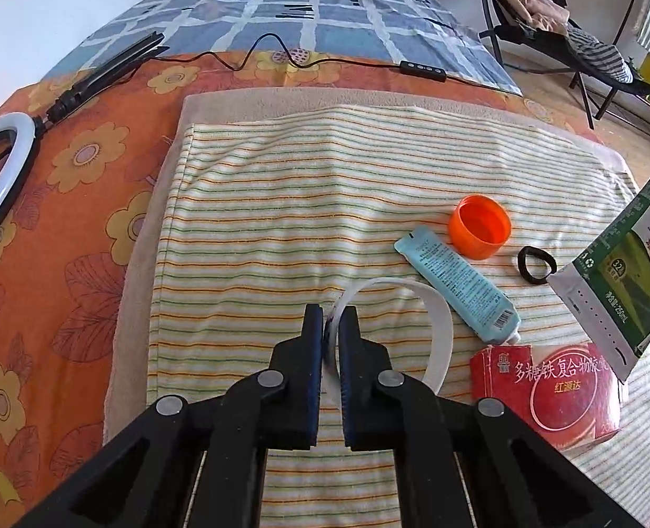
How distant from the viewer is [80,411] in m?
0.15

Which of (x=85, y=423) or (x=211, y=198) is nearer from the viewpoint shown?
(x=85, y=423)

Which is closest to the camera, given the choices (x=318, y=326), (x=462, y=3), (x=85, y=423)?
(x=318, y=326)

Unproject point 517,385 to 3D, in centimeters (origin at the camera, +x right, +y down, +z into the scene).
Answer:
(11.4, 7.6, 16.1)

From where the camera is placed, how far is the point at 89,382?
0.17m

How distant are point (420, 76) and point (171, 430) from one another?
0.46m

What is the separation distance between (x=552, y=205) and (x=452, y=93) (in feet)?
0.69

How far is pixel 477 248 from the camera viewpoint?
210 millimetres

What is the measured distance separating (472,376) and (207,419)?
162mm

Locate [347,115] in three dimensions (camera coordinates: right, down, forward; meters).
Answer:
(0.020, -0.134, 0.272)

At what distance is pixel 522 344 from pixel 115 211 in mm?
334

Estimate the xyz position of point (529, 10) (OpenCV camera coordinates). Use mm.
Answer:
(752, -897, 724)

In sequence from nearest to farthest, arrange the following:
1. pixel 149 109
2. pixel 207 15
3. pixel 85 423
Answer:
pixel 85 423 < pixel 149 109 < pixel 207 15

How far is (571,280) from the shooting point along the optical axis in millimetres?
123

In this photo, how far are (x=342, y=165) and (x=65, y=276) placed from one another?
244 mm

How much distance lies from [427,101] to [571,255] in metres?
0.22

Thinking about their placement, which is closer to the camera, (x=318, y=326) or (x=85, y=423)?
(x=318, y=326)

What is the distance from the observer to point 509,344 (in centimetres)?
19.2

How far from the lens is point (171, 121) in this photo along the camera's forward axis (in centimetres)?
28.8

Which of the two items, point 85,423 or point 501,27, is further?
point 501,27

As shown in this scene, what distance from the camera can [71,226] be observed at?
220mm

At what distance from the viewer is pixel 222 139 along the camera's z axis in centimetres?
25.8

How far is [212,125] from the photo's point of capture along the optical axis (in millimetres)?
264
